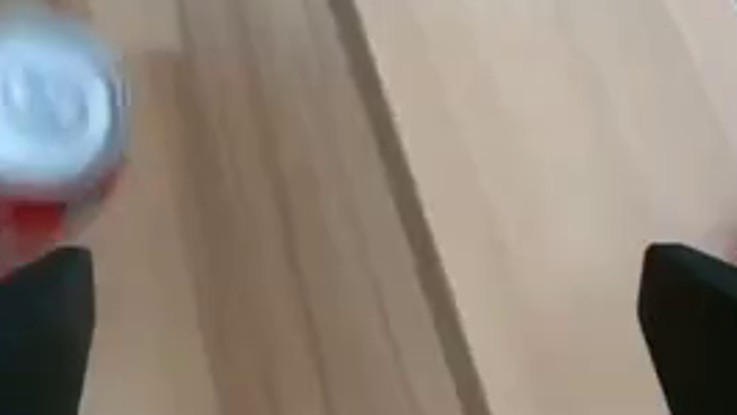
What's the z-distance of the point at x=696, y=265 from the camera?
approx. 10 cm
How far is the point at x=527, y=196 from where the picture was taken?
approx. 28 cm
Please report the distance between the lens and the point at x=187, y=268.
approx. 37 cm
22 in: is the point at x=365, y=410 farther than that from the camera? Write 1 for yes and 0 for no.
0
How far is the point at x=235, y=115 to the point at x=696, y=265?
approx. 33 cm
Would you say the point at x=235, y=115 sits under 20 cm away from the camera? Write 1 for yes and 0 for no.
0
